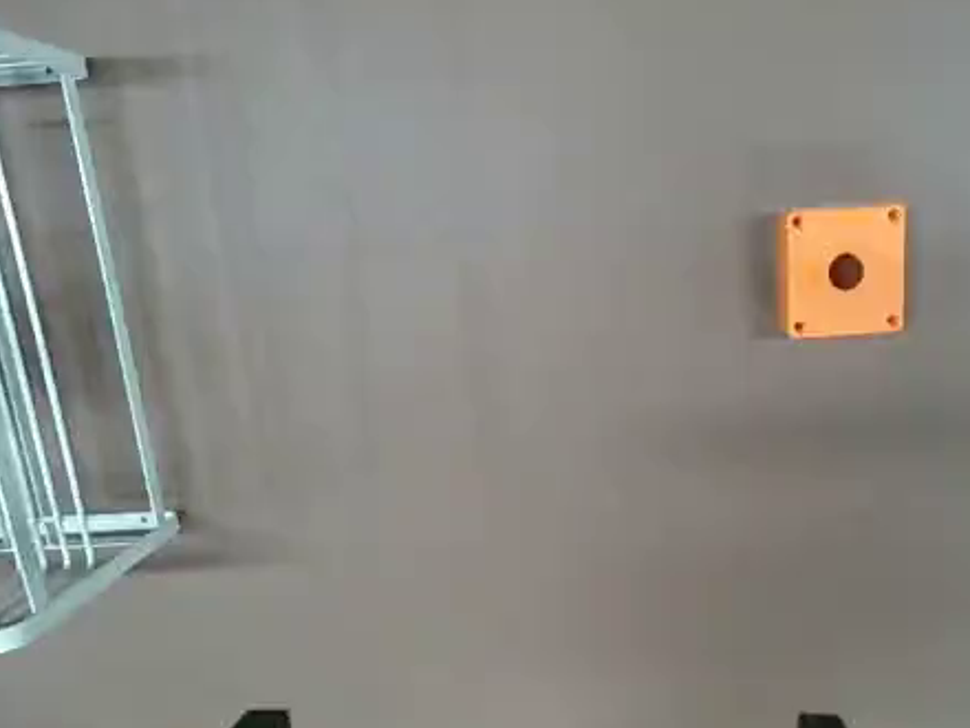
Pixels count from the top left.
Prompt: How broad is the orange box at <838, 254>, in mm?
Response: 77 mm.

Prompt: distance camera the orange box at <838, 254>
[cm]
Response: 52.2 cm.

